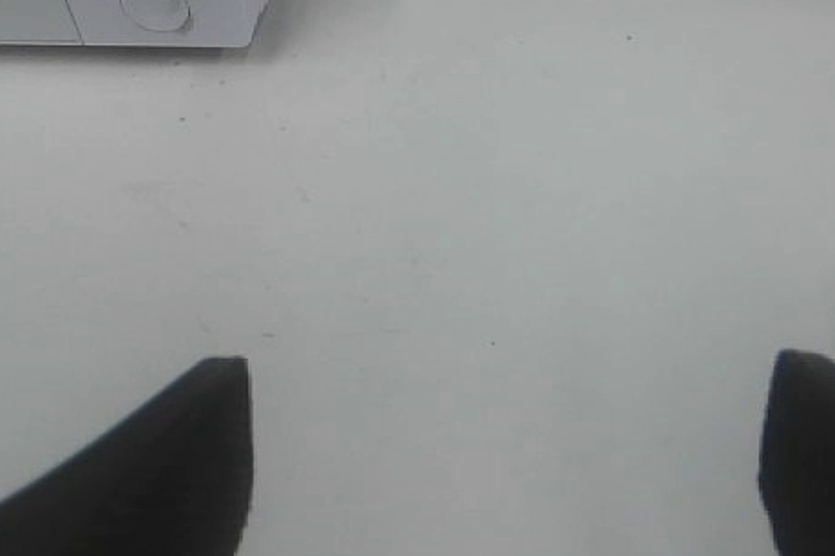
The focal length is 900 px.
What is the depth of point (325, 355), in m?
0.398
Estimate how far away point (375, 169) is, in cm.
47.3
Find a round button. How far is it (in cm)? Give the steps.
Pixel: (153, 2)
Edge pixels: (122, 5), (189, 5)
Span in pixels = 189 − 122 = 67 px
Real span ≈ 3.5 cm
Depth = focal length × real span ÷ span in pixels = 900 × 3.5 ÷ 67 = 47.0 cm
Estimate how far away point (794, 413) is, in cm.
11.0
